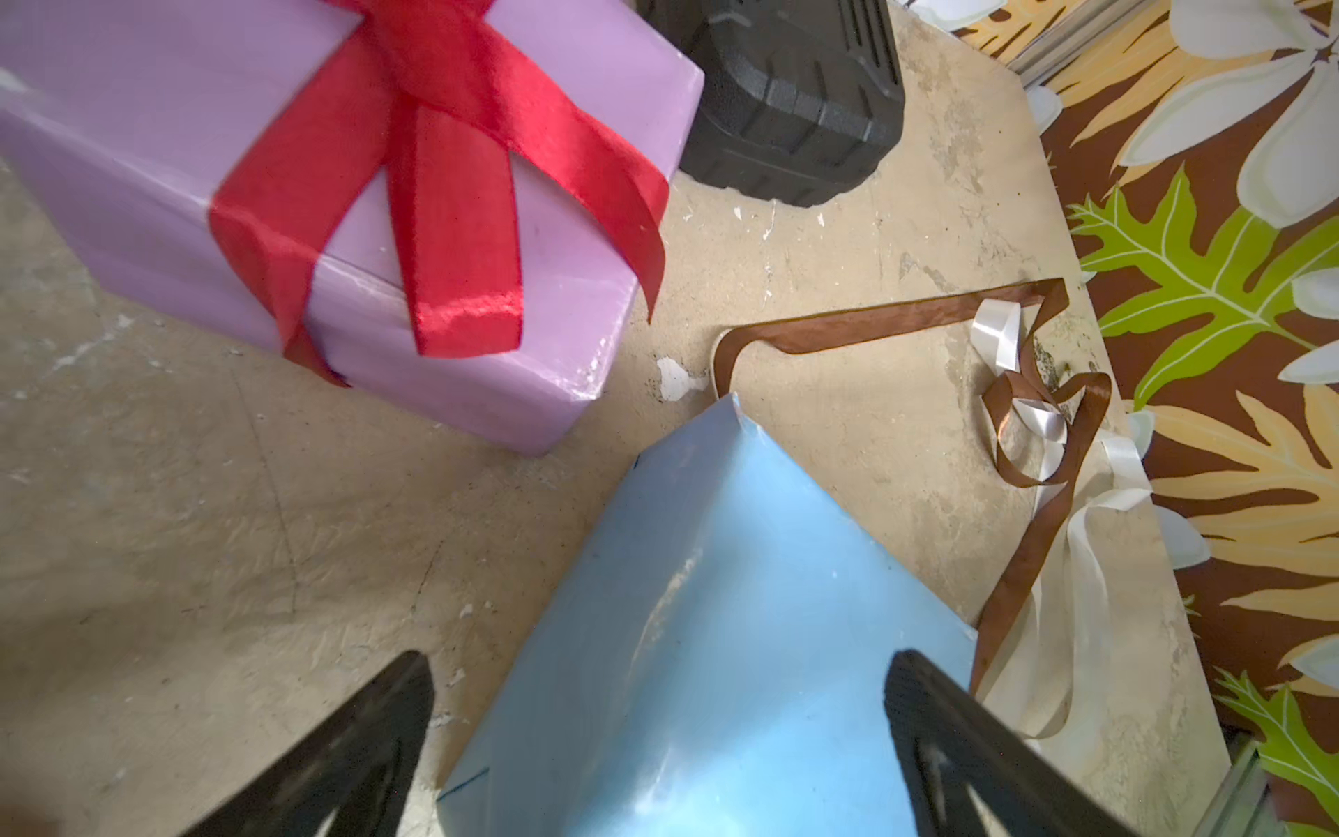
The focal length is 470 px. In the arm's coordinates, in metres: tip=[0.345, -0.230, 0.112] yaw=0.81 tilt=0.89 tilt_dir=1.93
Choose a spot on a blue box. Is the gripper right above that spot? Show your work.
Blue box: at (688, 616)
Where the gripper would land: (619, 660)
Gap right in the image ≈ 0.016 m
Gap up in the image ≈ 0.009 m
Image right, in the arm's axes = (cos(yaw), sin(yaw)) = (cos(0.81), sin(0.81)) = (0.689, 0.724)
Image up, in the arm's axes = (-sin(yaw), cos(yaw)) = (-0.724, 0.689)
Move = gap right × image right + gap up × image up = 0.016 × (0.689, 0.724) + 0.009 × (-0.724, 0.689) = (0.005, 0.018) m
Target = tip + move = (0.345, -0.230) + (0.005, 0.018) = (0.350, -0.212) m
Length of the move = √(0.005² + 0.018²) = 0.019 m
Lined up (within 0.02 m)? 0.019 < 0.02, so yes
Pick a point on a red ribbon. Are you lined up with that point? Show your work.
Red ribbon: at (464, 319)
Where the gripper would land: (619, 660)
Gap right in the image ≈ -0.047 m
Gap up in the image ≈ 0.065 m
Image right, in the arm's axes = (cos(yaw), sin(yaw)) = (cos(0.81), sin(0.81)) = (0.689, 0.724)
Image up, in the arm's axes = (-sin(yaw), cos(yaw)) = (-0.724, 0.689)
Move = gap right × image right + gap up × image up = -0.047 × (0.689, 0.724) + 0.065 × (-0.724, 0.689) = (-0.079, 0.011) m
Target = tip + move = (0.345, -0.230) + (-0.079, 0.011) = (0.266, -0.219) m
Length of the move = √((-0.079)² + 0.011²) = 0.080 m
Lined up (within 0.02 m)? 0.080 ≥ 0.02, so no
